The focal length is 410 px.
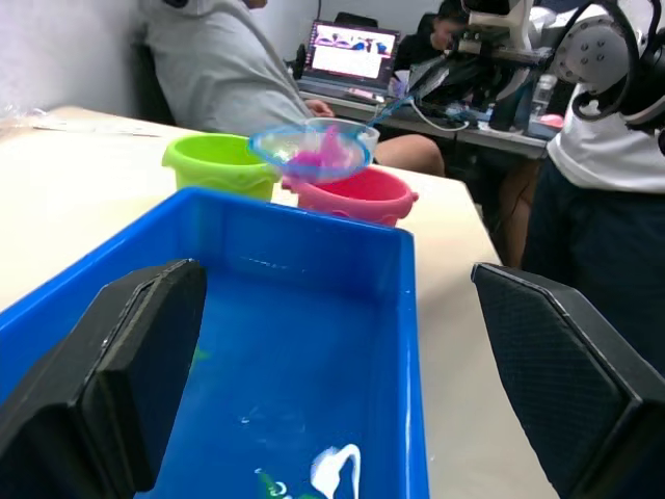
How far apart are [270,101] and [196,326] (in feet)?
3.15

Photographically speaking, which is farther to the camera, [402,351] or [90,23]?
[90,23]

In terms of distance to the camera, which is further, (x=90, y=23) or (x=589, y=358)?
(x=90, y=23)

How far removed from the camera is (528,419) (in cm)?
7.5

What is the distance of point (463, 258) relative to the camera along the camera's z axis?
0.49m

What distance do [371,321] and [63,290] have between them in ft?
0.70

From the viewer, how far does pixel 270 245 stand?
1.155 feet

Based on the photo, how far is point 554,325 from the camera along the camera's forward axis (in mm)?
67

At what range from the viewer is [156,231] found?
0.979 feet

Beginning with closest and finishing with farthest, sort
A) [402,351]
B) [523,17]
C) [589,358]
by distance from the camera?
[589,358] < [402,351] < [523,17]

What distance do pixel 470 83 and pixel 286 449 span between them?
312 millimetres

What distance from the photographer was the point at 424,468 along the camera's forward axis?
0.487ft

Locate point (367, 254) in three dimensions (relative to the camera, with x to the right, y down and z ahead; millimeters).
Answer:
(32, 6, 341)

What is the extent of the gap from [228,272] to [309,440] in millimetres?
180

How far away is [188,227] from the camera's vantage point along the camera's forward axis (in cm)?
34.4

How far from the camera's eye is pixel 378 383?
245mm

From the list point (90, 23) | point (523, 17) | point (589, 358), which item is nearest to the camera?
point (589, 358)

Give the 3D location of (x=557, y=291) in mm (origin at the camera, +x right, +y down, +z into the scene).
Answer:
(40, 8, 72)

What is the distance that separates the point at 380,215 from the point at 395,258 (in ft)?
0.13

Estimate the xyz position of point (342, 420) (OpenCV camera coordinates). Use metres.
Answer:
(0.008, 0.102, 0.240)

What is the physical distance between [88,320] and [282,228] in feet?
0.93

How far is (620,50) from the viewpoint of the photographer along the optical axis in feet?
1.12

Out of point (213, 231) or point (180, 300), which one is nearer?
point (180, 300)
